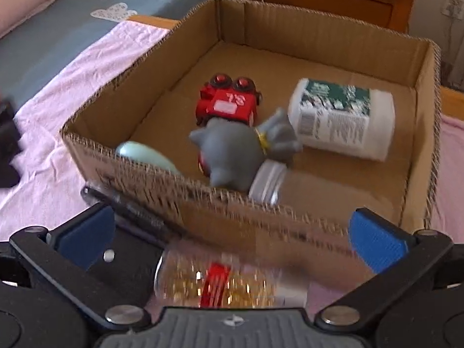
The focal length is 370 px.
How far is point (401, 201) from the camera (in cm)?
26.2
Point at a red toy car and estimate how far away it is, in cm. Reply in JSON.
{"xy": [231, 101], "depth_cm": 30.7}
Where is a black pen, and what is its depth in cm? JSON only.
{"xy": [132, 209], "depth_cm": 25.2}
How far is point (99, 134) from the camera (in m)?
0.283
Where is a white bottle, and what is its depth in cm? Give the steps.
Position in the image: (344, 121)
Endpoints: (288, 109), (394, 128)
Apparent span = sqrt((394 - 288)^2 + (128 - 109)^2) = 108 px
Physical span ≈ 8.3 cm
Distance from the camera = focal length * physical span / apparent span = 370 * 8.3 / 108 = 28.4 cm
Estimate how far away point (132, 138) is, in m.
0.322
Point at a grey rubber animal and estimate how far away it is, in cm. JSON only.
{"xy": [240, 150], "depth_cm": 25.8}
